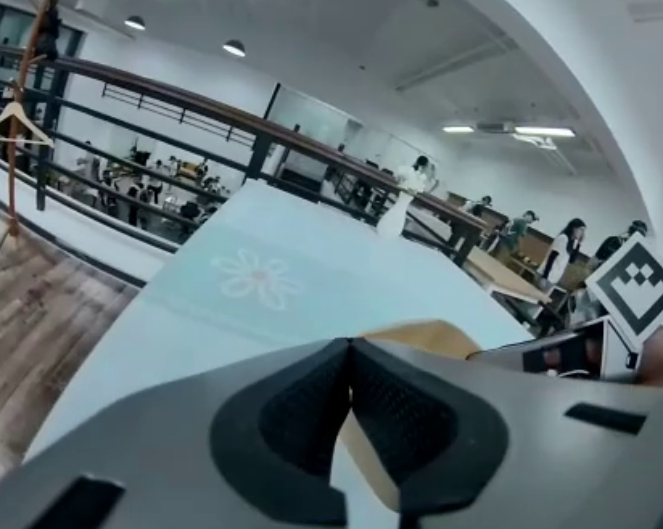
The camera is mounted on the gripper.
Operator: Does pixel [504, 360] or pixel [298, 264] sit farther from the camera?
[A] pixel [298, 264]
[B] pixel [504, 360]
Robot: [A]
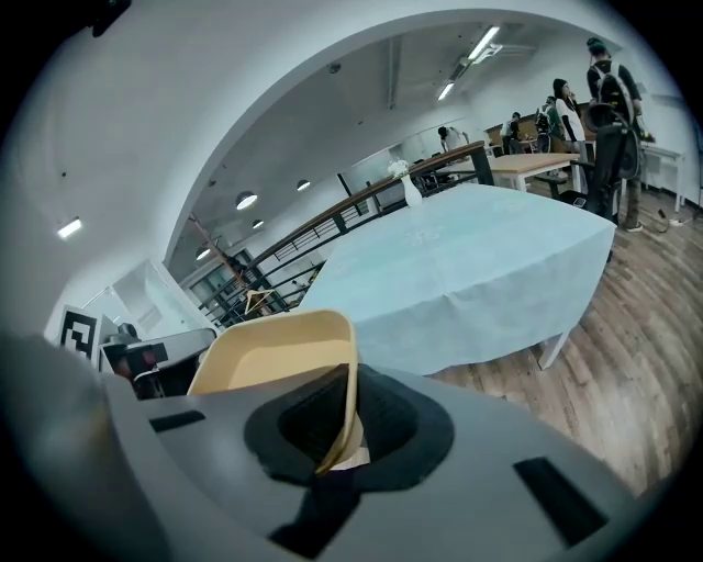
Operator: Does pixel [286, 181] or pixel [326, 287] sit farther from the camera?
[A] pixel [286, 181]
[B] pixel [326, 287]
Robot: [A]
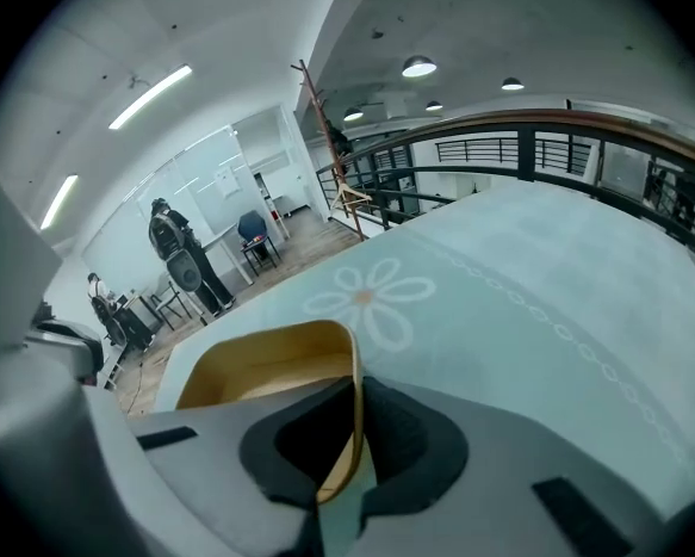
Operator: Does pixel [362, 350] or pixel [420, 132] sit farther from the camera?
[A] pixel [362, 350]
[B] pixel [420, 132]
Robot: [B]
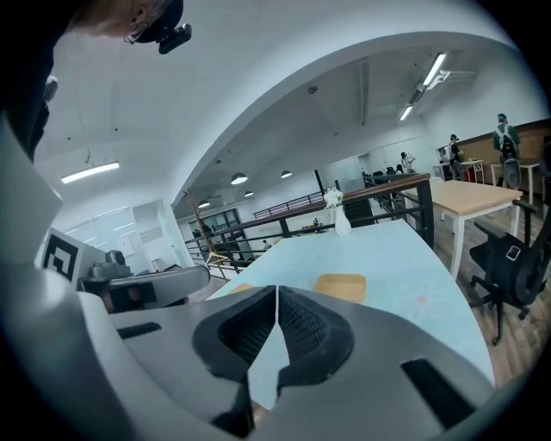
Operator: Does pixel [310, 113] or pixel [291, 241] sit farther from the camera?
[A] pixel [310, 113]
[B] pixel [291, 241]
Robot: [A]
